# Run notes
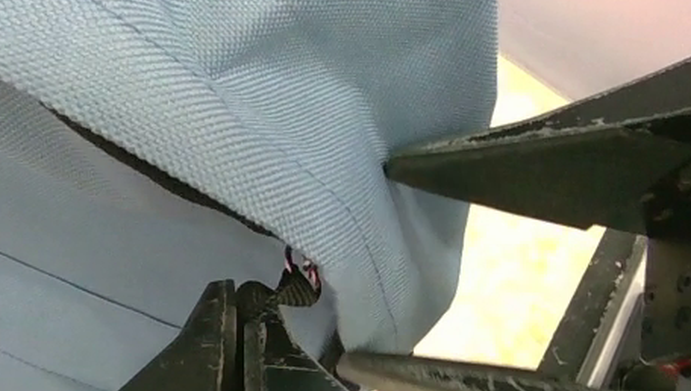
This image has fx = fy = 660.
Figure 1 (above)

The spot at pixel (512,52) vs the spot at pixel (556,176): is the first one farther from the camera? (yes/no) yes
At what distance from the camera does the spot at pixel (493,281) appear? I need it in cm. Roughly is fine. About 55 cm from the camera.
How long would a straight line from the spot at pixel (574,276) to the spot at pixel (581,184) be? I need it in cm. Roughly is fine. That's roughly 43 cm.
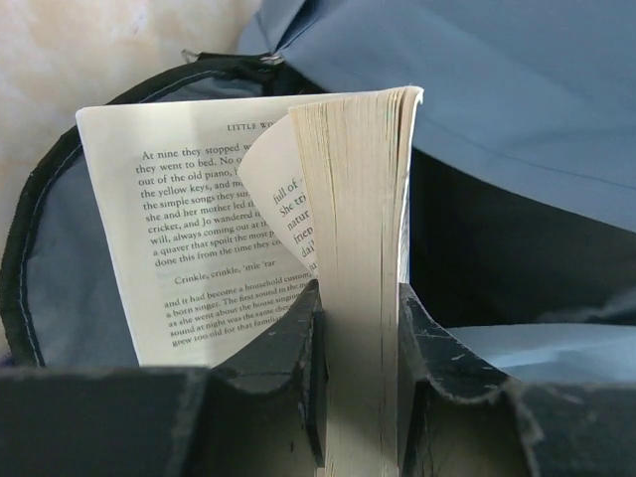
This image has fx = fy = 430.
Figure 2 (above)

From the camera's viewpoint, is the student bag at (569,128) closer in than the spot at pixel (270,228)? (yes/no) no
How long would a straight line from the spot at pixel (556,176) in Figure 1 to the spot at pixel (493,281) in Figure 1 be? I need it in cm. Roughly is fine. About 39 cm apart.
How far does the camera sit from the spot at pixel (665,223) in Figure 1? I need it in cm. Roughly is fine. The depth is 19 cm.
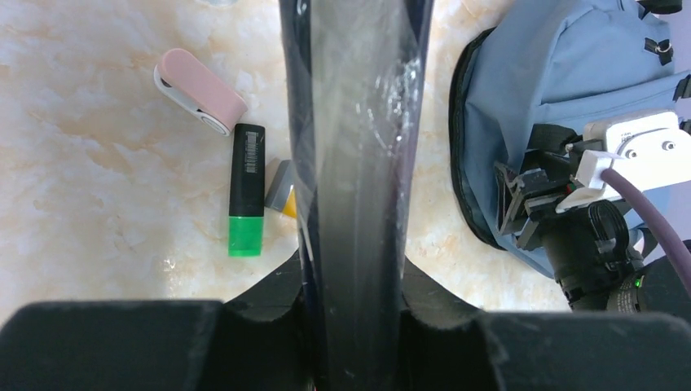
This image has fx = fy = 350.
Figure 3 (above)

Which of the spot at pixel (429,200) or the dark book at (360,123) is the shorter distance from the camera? That's the dark book at (360,123).
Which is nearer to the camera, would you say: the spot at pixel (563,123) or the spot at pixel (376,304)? the spot at pixel (376,304)
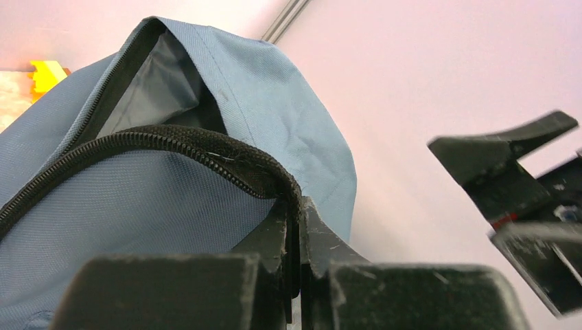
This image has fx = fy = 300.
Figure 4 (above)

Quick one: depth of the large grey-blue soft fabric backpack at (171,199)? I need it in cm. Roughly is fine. Looks like 13 cm.
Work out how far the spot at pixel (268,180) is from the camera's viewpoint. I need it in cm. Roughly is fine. I'd say 12 cm.
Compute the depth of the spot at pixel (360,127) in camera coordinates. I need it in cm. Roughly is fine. 77 cm.
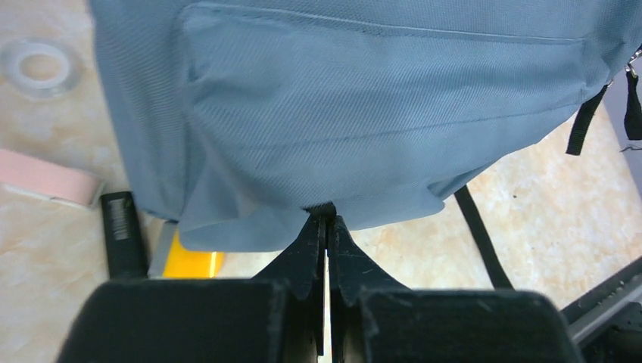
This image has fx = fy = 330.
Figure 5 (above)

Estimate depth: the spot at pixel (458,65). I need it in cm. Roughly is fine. Approximately 14 cm.
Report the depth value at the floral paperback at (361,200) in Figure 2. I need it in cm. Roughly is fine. It's 11 cm away.
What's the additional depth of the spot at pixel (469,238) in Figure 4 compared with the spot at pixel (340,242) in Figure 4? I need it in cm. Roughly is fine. 61 cm more distance.
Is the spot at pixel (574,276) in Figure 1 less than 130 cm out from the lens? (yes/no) yes
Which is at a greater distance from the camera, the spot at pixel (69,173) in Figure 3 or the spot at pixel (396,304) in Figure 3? Farther: the spot at pixel (69,173) in Figure 3
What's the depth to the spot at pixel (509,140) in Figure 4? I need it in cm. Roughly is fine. It's roughly 25 cm from the lens.
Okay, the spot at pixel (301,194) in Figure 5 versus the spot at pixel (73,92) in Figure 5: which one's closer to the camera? Closer: the spot at pixel (301,194) in Figure 5
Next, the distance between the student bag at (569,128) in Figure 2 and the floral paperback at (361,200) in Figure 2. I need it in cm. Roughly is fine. ~14 cm
